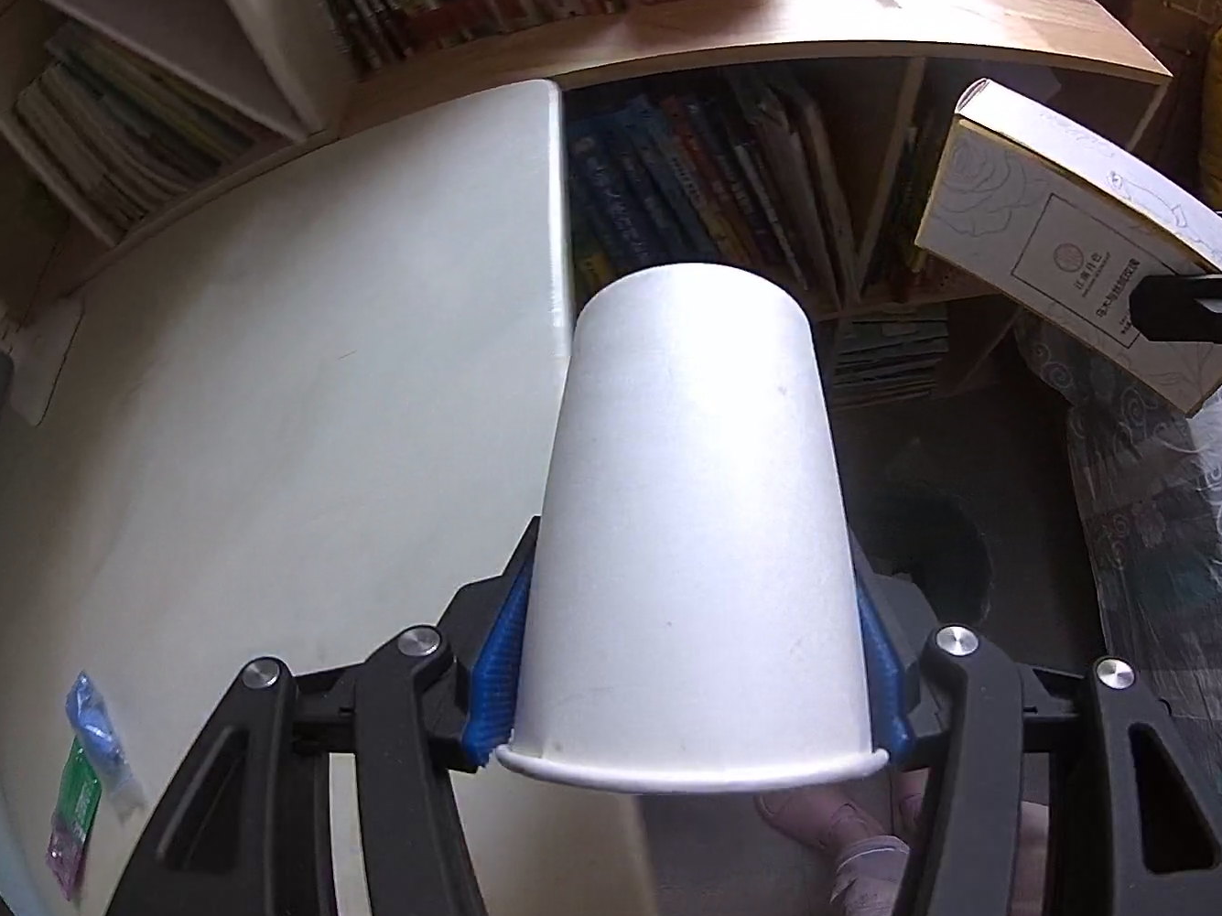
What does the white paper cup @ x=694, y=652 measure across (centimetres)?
4.8 cm
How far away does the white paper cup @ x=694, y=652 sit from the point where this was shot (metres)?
0.064 m
